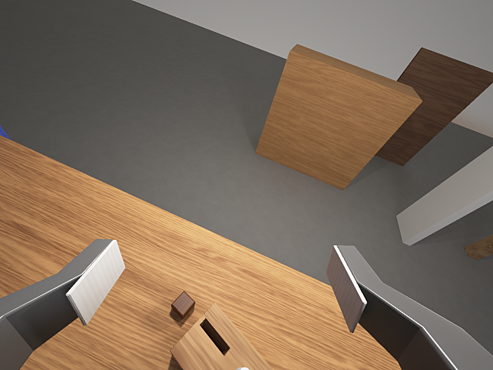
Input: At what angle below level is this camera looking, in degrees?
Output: 46 deg
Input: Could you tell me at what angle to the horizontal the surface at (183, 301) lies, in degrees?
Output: 0 deg
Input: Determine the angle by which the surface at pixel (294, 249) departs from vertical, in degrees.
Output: 90 deg
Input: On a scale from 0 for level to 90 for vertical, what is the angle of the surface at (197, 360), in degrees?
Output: 0 deg
